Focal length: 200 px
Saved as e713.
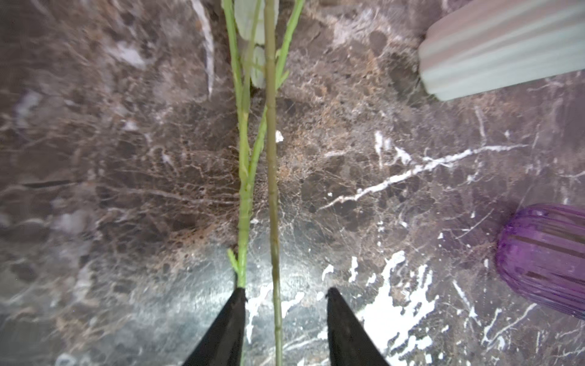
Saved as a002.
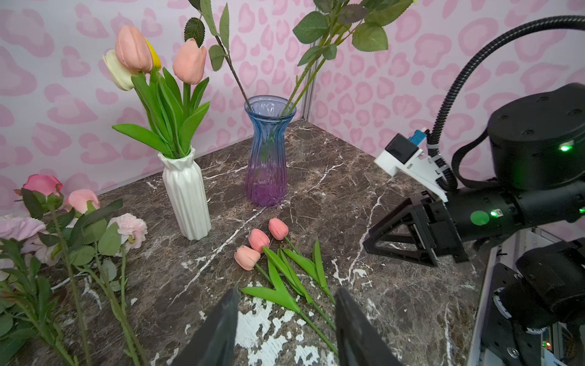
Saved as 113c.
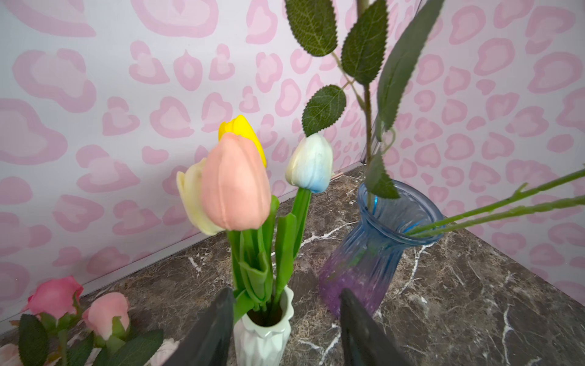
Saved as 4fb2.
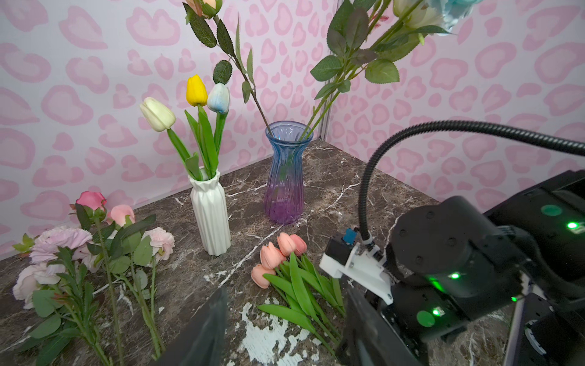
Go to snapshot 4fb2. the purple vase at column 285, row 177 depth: 458 mm
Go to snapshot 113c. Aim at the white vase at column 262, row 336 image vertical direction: down
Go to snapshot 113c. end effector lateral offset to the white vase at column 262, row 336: left: 19 mm
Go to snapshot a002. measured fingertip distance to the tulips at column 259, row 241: 309 mm
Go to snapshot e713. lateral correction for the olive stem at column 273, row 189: left: 8 mm
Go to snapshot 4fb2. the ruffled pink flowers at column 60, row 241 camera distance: 327 mm
